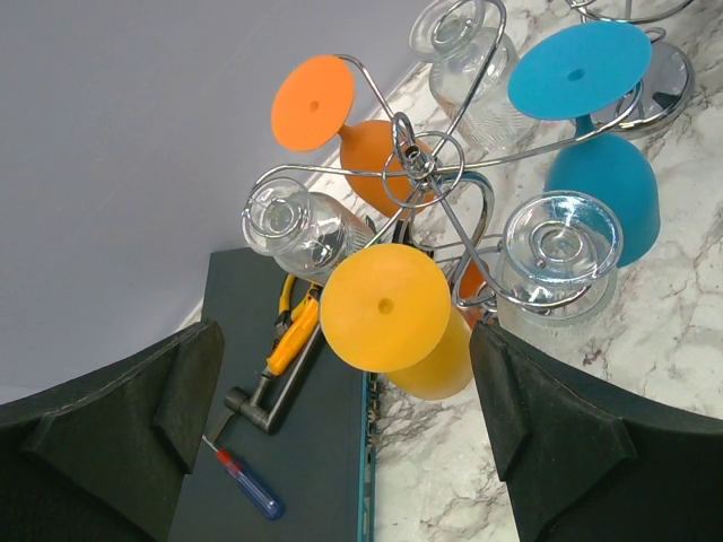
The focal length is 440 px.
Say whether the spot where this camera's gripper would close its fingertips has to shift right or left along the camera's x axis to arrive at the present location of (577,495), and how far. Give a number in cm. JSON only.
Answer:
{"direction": "right", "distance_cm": 4.5}

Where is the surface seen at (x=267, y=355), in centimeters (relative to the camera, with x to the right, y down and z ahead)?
(-13.8, 11.1, 62.5)

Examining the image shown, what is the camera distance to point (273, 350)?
2.005 feet

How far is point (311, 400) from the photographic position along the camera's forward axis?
57.8 centimetres

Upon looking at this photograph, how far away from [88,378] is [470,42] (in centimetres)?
30.8

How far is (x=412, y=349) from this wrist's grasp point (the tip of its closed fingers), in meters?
0.095

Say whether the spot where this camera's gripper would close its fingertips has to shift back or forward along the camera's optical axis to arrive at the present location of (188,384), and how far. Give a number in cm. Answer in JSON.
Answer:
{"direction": "back", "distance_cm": 2.5}

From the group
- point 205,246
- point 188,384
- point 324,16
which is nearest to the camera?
point 188,384

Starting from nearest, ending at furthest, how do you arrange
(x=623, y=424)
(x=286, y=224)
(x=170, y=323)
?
(x=623, y=424), (x=286, y=224), (x=170, y=323)

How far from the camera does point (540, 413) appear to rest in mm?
96

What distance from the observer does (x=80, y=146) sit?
0.519m

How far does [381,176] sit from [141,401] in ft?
0.793

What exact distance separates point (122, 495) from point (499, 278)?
0.204 m

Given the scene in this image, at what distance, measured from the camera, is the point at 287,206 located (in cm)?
30.6

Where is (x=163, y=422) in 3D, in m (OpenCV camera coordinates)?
(-0.050, 0.036, 0.108)

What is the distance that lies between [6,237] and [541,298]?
60.7 centimetres

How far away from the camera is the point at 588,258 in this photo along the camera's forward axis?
220mm

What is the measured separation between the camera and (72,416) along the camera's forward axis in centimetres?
7.5

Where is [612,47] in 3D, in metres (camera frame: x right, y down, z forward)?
(0.139, -0.128, 0.245)

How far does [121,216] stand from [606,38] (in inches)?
23.29

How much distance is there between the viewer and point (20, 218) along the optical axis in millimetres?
525

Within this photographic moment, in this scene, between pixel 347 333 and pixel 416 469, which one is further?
pixel 416 469

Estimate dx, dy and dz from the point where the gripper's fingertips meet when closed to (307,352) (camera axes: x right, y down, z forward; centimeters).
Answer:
(-6.8, 8.1, 42.8)

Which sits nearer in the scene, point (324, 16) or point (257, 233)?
point (257, 233)

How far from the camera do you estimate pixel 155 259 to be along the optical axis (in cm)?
68.0

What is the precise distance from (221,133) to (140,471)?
1.969 feet

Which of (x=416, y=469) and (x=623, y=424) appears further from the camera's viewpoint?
(x=416, y=469)
